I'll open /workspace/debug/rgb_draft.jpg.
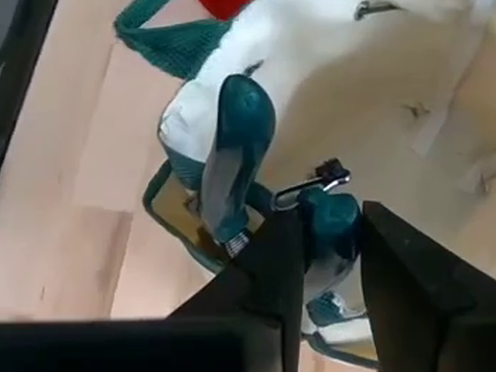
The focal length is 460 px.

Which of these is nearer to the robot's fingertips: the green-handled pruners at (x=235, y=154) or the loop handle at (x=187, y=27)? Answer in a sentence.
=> Of the loop handle at (x=187, y=27) and the green-handled pruners at (x=235, y=154), the fingertips are closer to the green-handled pruners.
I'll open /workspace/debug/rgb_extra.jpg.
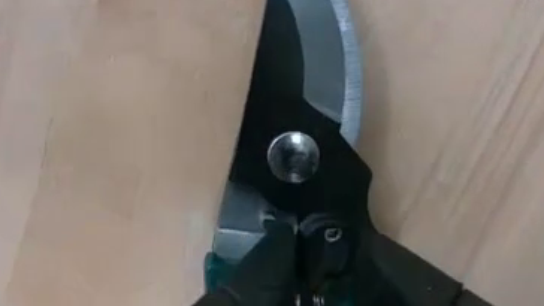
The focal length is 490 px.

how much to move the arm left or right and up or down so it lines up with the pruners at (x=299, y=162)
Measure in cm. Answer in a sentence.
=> The horizontal and vertical correction to target the pruners at (x=299, y=162) is 0.6 centimeters left and 2.2 centimeters up.
